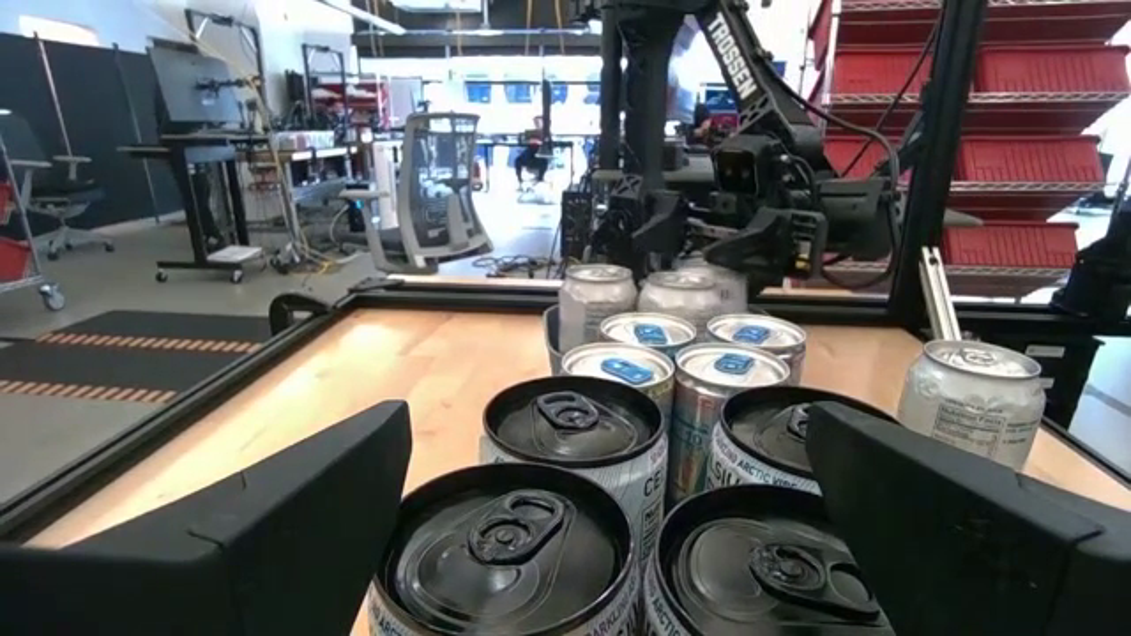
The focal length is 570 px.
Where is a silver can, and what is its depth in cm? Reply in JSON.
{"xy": [972, 400], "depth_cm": 30.3}
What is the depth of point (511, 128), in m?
5.017
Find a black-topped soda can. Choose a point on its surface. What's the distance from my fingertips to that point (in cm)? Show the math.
Where the fingertips would meet: pixel (623, 423), depth ≈ 11.0 cm
Black-topped soda can: pixel (575, 423), depth ≈ 18.2 cm
Forward = object depth − fingertip depth = 18.2 − 11.0 = 7.2 cm
Right of the fingertips ≈ -0.8 cm
Down from the fingertips ≈ 1.3 cm
Straight-line distance = √(forward² + right² + down²) = √(7.2² + (-0.8)² + 1.3²) = 7.4 cm
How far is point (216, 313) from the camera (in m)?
3.309
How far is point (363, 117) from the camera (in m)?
5.012
